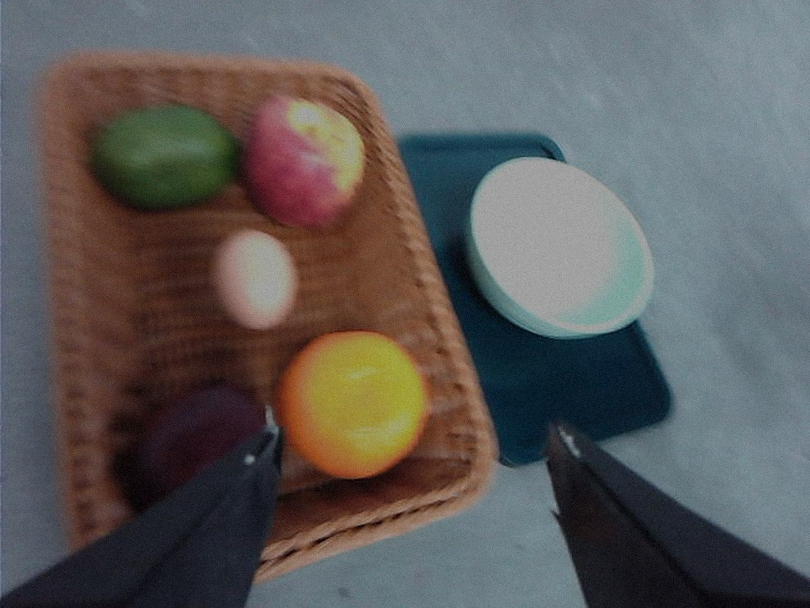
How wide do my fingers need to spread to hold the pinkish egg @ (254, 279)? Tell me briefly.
About 0.048 m.
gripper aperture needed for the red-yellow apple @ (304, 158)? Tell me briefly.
0.071 m or so.
